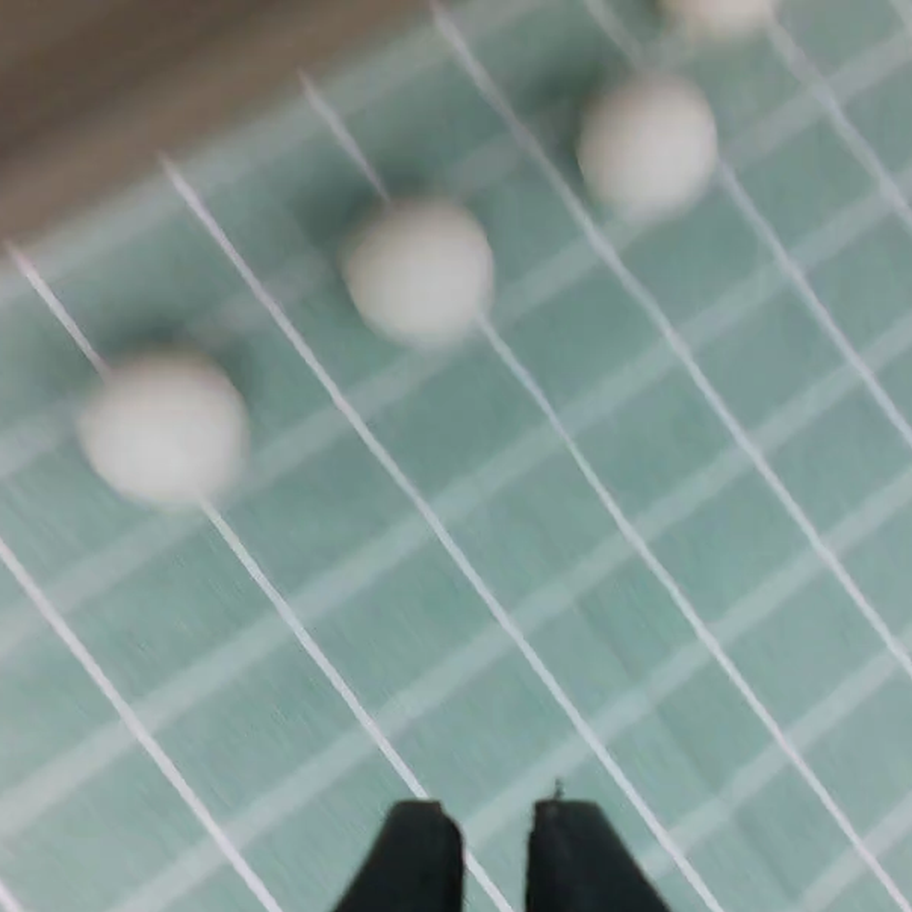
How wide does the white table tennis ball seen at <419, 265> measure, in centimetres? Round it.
The physical width of the white table tennis ball seen at <419, 265> comes out to 4 cm.

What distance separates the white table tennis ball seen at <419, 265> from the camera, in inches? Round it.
The depth of the white table tennis ball seen at <419, 265> is 14 in.

